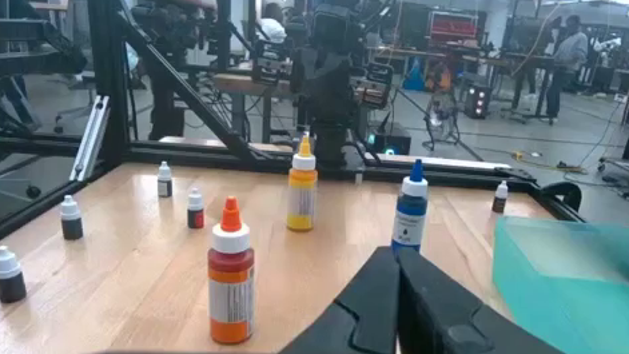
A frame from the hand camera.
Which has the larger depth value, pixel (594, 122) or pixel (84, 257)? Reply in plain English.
Ranking pixel (594, 122) and pixel (84, 257) by depth, the farther comes out as pixel (594, 122).
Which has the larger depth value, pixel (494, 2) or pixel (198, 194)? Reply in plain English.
Ranking pixel (494, 2) and pixel (198, 194) by depth, the farther comes out as pixel (494, 2).
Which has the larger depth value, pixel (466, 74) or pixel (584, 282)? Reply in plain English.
Ranking pixel (466, 74) and pixel (584, 282) by depth, the farther comes out as pixel (466, 74).
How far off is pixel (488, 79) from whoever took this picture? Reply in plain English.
Pixel (488, 79) sits 460 cm from the camera.
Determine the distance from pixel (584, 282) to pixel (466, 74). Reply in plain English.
Between pixel (584, 282) and pixel (466, 74), the distance is 454 cm.
